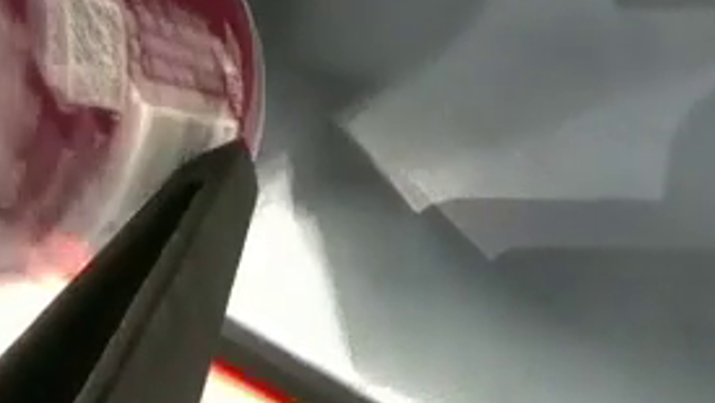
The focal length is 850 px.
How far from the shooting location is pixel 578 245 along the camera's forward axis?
0.464ft

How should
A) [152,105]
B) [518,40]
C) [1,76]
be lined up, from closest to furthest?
1. [1,76]
2. [152,105]
3. [518,40]

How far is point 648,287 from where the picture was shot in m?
0.139

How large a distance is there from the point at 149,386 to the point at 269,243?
59 millimetres

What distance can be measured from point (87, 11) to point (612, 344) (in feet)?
0.307

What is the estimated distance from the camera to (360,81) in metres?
0.147

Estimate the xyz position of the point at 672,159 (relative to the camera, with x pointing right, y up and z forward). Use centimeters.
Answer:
(5.3, 0.7, 13.9)

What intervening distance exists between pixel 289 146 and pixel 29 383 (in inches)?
2.75

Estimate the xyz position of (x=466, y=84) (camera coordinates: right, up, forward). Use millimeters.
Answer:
(19, 20, 144)

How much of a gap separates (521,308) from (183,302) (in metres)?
0.062

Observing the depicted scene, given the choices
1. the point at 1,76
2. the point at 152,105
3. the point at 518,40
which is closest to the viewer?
the point at 1,76

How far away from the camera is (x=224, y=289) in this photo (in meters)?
0.119

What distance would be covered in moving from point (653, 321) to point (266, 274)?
2.65 inches

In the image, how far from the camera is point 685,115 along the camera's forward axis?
5.45 inches

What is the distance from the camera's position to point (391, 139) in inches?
5.78

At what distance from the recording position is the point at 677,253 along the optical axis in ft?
0.455

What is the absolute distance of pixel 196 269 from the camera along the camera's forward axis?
10.7cm

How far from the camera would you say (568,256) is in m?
0.142

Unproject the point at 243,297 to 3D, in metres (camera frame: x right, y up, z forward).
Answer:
(-0.019, -0.017, 0.155)

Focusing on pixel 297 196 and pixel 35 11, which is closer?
pixel 35 11

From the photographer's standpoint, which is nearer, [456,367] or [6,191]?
[6,191]
